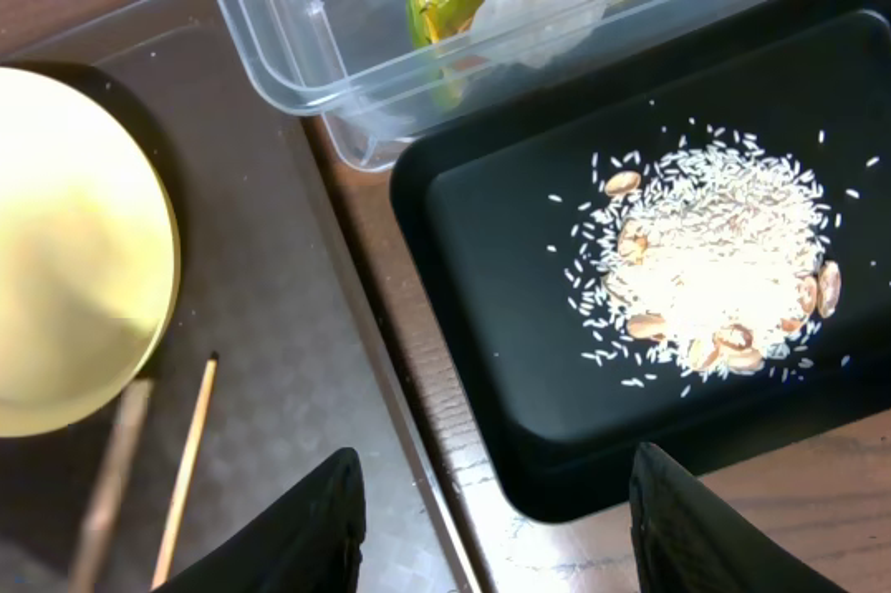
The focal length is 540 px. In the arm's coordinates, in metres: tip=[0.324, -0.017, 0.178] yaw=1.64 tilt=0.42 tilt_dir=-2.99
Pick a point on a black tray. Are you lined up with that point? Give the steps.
Black tray: at (850, 68)
Going straight down, the gripper lands at: (501, 357)
Gap right in the picture ≈ 0.174 m
Gap up in the picture ≈ 0.148 m
Picture right, in the arm's axes = (cos(yaw), sin(yaw)) = (cos(1.64), sin(1.64)) = (-0.069, 0.998)
Picture up, in the arm's axes = (-sin(yaw), cos(yaw)) = (-0.998, -0.069)
Move = gap right × picture right + gap up × picture up = 0.174 × (-0.069, 0.998) + 0.148 × (-0.998, -0.069) = (-0.160, 0.163) m
New position = tip + move = (0.324, -0.017) + (-0.160, 0.163) = (0.164, 0.146) m
Length of the move = √((-0.160)² + 0.163²) = 0.228 m
Lined up (within 0.02 m)? 0.228 ≥ 0.02, so no
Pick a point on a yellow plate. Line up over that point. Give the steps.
Yellow plate: at (70, 234)
Going straight down, the gripper lands at: (501, 357)
Gap right in the picture ≈ -0.231 m
Gap up in the picture ≈ 0.064 m
Picture right, in the arm's axes = (cos(yaw), sin(yaw)) = (cos(1.64), sin(1.64)) = (-0.069, 0.998)
Picture up, in the arm's axes = (-sin(yaw), cos(yaw)) = (-0.998, -0.069)
Move = gap right × picture right + gap up × picture up = -0.231 × (-0.069, 0.998) + 0.064 × (-0.998, -0.069) = (-0.048, -0.235) m
New position = tip + move = (0.324, -0.017) + (-0.048, -0.235) = (0.276, -0.252) m
Length of the move = √((-0.048)² + (-0.235)²) = 0.240 m
Lined up to begin with (within 0.02 m)? 0.240 ≥ 0.02, so no
